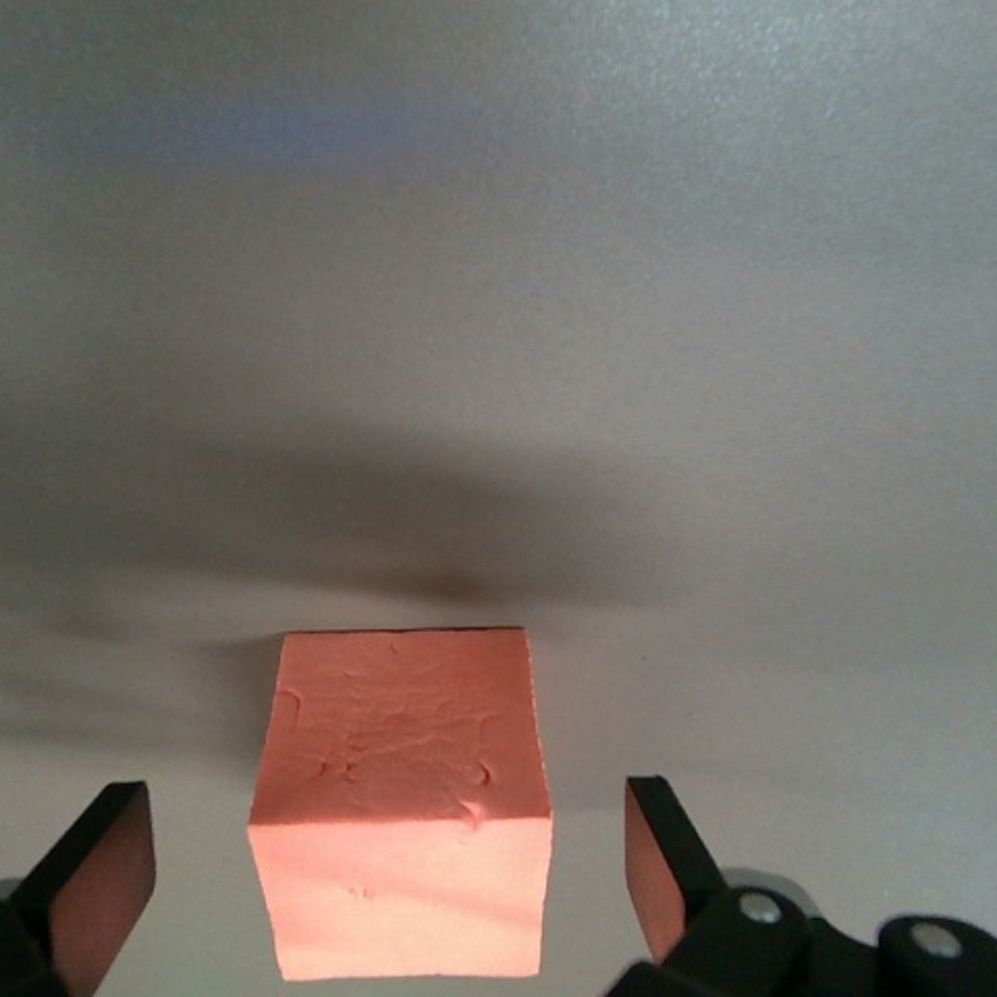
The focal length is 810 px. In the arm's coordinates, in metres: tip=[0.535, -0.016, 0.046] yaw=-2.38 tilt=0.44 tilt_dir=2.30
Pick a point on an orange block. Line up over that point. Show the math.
Orange block: pixel (408, 833)
Going straight down, the gripper lands at: (392, 769)
Offset right in the image ≈ 0.004 m
Offset up in the image ≈ -0.006 m
Image right, in the arm's axes = (cos(yaw), sin(yaw)) = (cos(-2.38), sin(-2.38)) = (-0.724, -0.690)
Image up, in the arm's axes = (-sin(yaw), cos(yaw)) = (0.690, -0.724)
Move = offset right × image right + offset up × image up = 0.004 × (-0.724, -0.690) + (-0.006) × (0.690, -0.724) = (-0.007, 0.002) m
New position = tip + move = (0.535, -0.016) + (-0.007, 0.002) = (0.528, -0.014) m
Distance to move = √((-0.007)² + 0.002²) = 0.007 m
Lined up already (within 0.02 m)? 0.007 < 0.02, so yes
